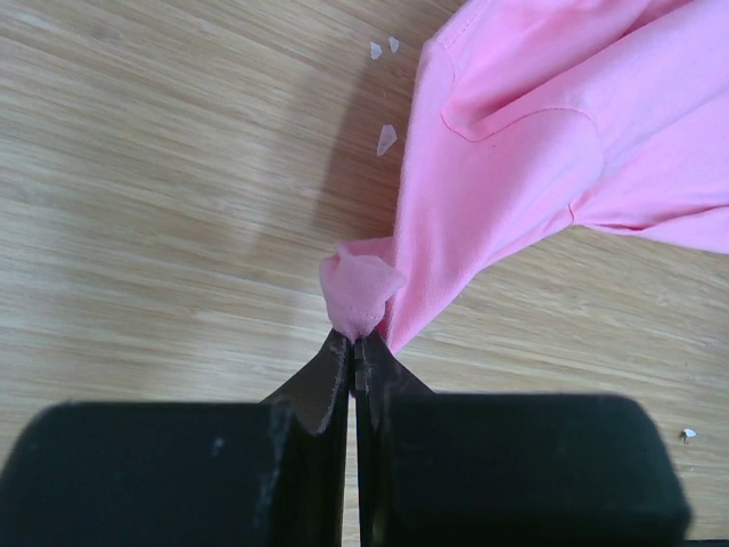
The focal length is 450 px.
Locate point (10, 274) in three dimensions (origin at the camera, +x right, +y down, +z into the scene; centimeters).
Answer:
(-13.9, -0.1, 17.4)

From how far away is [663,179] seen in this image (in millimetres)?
271

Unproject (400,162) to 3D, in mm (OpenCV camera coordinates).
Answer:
(18, -58, 227)

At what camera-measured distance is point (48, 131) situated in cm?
17.1

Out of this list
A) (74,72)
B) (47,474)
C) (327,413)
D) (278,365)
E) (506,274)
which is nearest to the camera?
(47,474)

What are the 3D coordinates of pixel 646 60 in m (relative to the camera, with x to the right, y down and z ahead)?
(0.139, -0.106, 0.218)

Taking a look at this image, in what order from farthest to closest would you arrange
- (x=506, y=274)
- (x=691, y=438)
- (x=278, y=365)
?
(x=691, y=438) > (x=506, y=274) > (x=278, y=365)

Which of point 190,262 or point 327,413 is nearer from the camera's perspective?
point 327,413

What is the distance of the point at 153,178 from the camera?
0.187m

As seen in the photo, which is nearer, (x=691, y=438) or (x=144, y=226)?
(x=144, y=226)

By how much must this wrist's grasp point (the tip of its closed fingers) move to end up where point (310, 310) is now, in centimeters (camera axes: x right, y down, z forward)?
(-2.4, -0.1, 7.3)

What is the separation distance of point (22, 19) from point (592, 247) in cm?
30.8

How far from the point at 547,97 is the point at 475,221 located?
2.80 inches

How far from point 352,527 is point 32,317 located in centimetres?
16.4

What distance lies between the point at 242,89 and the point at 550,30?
157mm

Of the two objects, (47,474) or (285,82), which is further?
(285,82)

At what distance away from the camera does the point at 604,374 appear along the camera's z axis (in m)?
0.308

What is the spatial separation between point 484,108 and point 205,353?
182 millimetres

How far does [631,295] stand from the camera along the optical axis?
0.306m

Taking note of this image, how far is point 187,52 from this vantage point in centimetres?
18.4

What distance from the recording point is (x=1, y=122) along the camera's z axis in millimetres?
165

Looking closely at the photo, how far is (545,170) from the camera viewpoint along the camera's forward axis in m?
0.209

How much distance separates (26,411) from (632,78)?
1.032 feet

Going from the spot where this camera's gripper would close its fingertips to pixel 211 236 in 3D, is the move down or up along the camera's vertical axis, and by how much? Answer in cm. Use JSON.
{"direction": "up", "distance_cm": 3.6}

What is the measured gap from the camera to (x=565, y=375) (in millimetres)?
294

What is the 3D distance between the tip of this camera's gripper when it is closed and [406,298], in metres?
0.059

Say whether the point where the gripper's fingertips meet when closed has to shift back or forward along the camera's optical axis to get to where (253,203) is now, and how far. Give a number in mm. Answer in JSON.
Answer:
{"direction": "forward", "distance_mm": 54}
